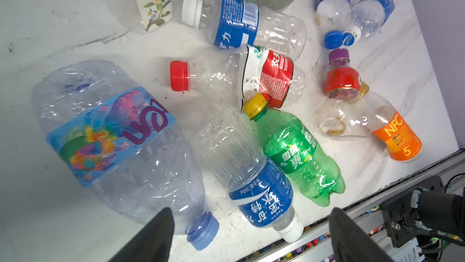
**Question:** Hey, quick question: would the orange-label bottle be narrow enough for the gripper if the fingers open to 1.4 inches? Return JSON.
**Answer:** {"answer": false}

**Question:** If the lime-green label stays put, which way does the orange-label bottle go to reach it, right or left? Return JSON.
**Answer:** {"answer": "left"}

